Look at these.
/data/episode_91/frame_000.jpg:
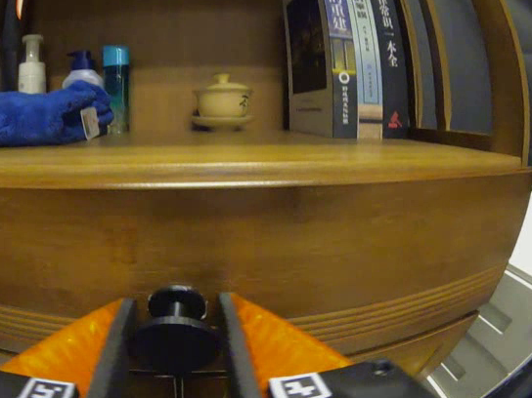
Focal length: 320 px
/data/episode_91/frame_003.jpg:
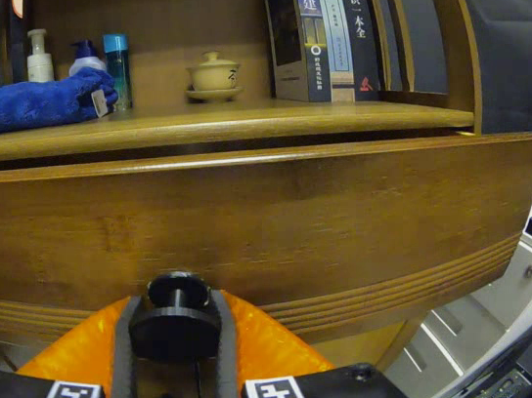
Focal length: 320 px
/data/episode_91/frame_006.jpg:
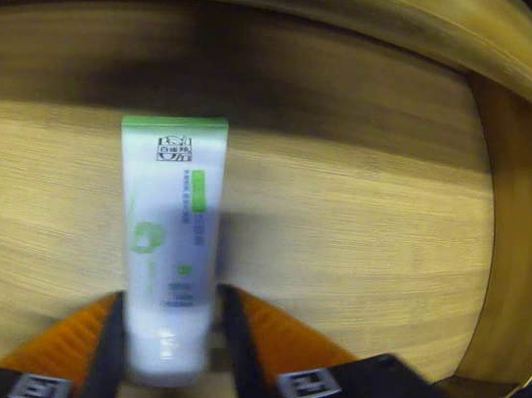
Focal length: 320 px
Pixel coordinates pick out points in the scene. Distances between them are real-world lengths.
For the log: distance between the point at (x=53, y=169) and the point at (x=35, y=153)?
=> Roughly 1.6 centimeters
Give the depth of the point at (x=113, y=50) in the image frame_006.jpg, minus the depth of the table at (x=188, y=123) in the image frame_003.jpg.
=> -6.6 centimeters
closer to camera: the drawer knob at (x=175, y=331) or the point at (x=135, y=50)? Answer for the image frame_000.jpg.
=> The drawer knob at (x=175, y=331)
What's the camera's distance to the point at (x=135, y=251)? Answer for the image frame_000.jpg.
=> Roughly 14.0 centimeters
